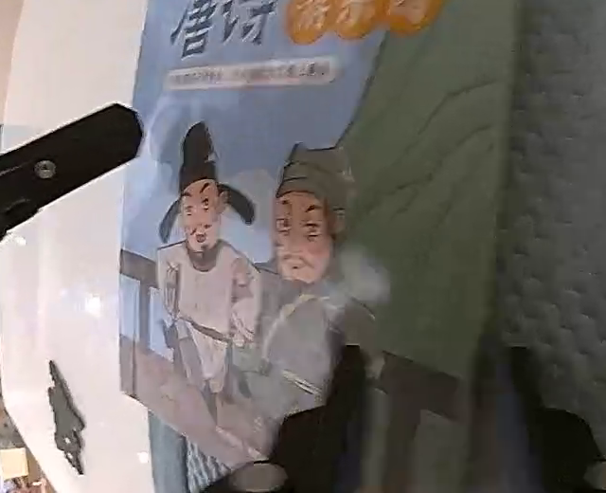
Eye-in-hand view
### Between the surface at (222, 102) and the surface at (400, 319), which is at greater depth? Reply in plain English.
Farther: the surface at (222, 102)

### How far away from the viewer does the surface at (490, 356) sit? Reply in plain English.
The surface at (490, 356) sits about 4.8 inches away.

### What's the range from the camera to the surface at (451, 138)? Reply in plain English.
I'd estimate 4.9 inches.

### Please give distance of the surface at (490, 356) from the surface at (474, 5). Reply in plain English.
Around 3.1 inches.

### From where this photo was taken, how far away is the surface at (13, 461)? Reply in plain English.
It's 90.0 inches away.

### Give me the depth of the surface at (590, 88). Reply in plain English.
I'd say 4.1 inches.

